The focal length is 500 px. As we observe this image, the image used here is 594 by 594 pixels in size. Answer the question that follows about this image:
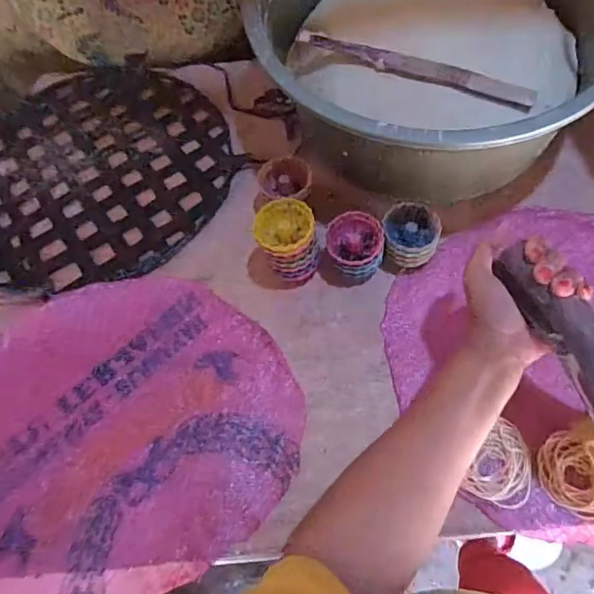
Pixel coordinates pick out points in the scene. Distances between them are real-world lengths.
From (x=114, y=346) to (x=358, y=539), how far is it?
0.33m

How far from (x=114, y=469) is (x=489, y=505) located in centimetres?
35.7

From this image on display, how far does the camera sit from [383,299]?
553 mm

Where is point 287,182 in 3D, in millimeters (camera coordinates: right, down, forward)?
(-7, -134, 581)

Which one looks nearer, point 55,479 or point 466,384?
point 466,384

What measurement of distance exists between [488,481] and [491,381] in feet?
0.40

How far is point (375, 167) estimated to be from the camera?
1.842ft

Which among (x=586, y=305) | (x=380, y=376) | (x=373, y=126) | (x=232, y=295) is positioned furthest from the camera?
(x=232, y=295)

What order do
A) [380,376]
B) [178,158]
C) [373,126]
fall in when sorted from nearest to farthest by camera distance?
1. [373,126]
2. [380,376]
3. [178,158]

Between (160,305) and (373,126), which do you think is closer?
(373,126)

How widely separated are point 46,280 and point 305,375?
12.48 inches

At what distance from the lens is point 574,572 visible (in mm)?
1177

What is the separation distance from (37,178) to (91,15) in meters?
0.25

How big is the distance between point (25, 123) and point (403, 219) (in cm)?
56.5

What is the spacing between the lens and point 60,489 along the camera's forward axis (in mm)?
518

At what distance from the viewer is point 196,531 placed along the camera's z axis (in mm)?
482

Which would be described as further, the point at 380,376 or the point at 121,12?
the point at 121,12

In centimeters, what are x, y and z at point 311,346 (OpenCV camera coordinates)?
(1.9, 5.1, 54.1)

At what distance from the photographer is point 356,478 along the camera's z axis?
39.3cm

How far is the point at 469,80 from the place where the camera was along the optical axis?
0.50 metres

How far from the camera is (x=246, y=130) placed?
0.70 metres

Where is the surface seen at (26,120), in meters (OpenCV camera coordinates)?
(-0.381, -0.255, 0.753)

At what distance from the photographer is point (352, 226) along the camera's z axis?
0.54 meters
